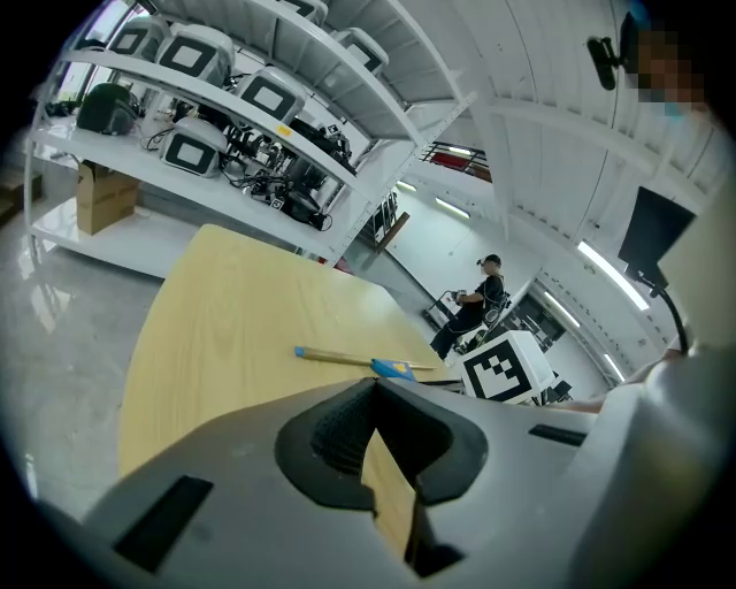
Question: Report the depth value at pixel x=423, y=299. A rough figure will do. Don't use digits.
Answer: four hundred thirty-eight centimetres

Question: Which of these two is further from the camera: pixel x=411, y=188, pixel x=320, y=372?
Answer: pixel x=411, y=188

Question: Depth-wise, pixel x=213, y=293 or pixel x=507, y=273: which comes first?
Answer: pixel x=213, y=293

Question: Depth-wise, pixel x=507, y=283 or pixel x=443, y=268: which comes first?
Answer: pixel x=507, y=283

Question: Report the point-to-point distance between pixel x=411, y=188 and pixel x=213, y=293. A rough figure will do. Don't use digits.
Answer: six hundred thirty-six centimetres

